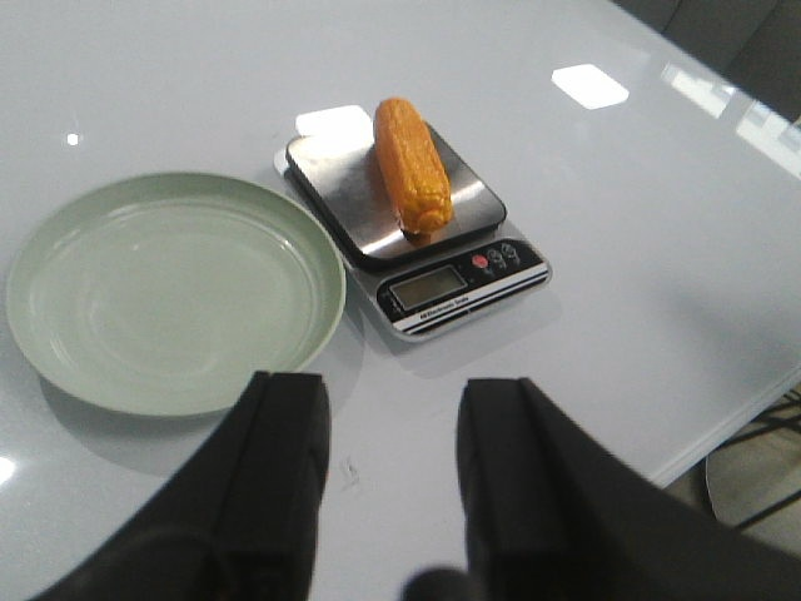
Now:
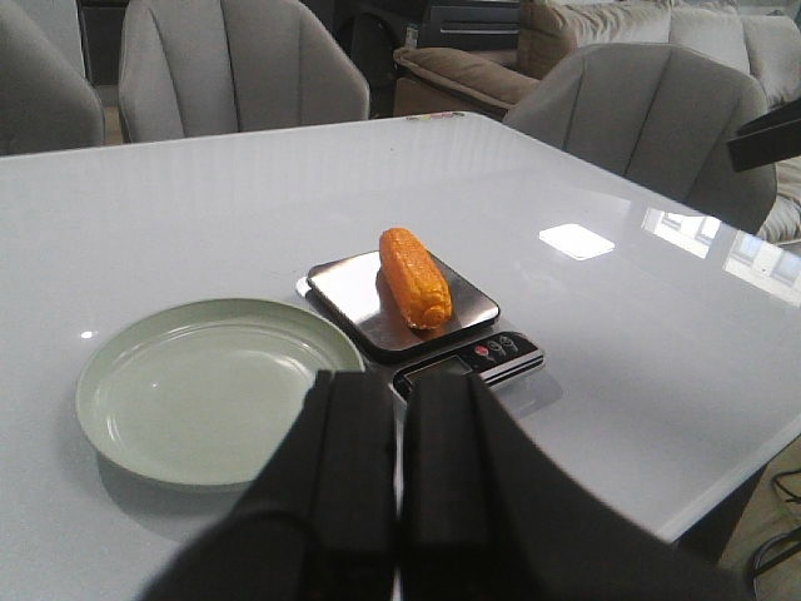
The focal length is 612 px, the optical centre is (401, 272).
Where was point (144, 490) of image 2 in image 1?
[88, 408]
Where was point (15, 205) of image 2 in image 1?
out of view
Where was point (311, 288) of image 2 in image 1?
[290, 166]
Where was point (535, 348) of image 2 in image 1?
[539, 261]
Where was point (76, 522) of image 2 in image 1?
[10, 444]
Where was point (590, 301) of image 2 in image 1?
[605, 198]
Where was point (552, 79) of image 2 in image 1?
out of view
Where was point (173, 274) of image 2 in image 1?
[128, 131]
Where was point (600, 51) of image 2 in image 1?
out of view
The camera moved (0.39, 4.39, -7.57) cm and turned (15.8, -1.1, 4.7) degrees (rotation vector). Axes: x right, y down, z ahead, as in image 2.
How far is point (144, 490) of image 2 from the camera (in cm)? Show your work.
Same point in image 1: (88, 408)
Lens distortion: small
Without the rotation = (88, 408) rotated by (-15.8, 1.1, -4.7) degrees = (89, 628)
Shift in y = 628 − 490 = 138 px
Pixels from centre = 628 − 272 = 356 px
Depth = (focal length × move down − pixels from centre × move ahead) / shift = (612 × 4.39 − 356 × (-7.57)) / 138 = (2686.68 − (-2694.92)) / 138 = 5381.6 / 138 = 39.0 cm
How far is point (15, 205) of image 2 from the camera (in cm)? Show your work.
Same point in image 1: out of view, so can't triangulate
Depth ≈ 67.9 cm
